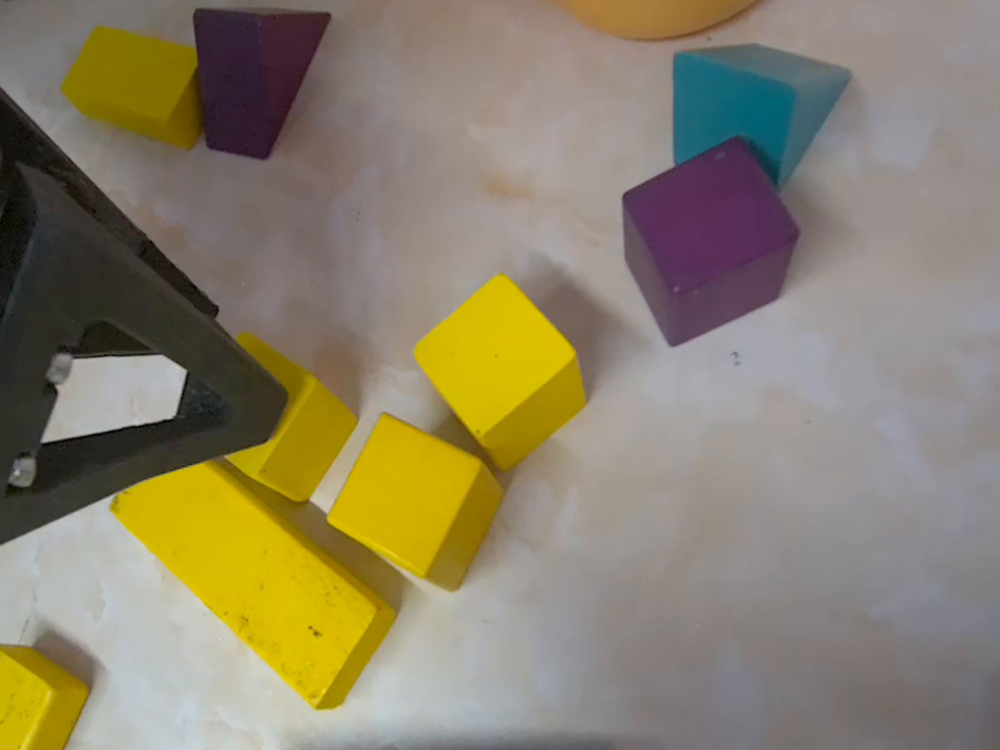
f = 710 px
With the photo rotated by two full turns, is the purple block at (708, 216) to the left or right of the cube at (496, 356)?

right

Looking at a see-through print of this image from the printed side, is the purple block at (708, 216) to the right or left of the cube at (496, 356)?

right

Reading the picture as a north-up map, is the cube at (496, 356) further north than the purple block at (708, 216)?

no

